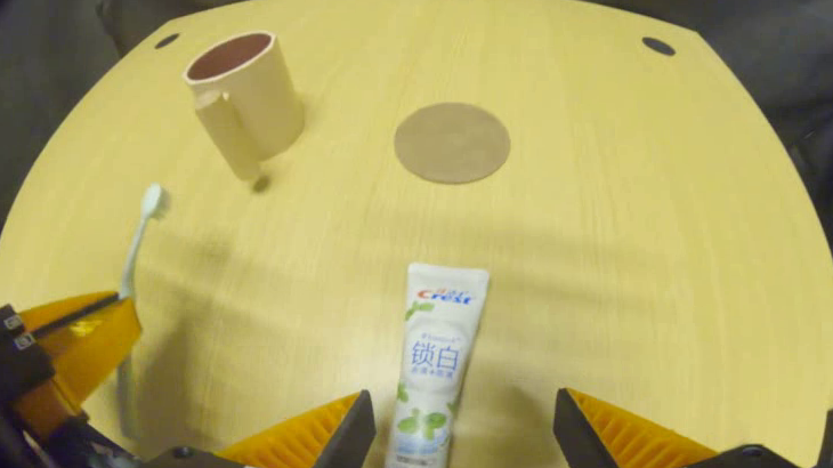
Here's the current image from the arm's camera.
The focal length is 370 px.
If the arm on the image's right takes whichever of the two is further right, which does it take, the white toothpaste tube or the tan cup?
the white toothpaste tube
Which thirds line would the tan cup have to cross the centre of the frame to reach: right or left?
right
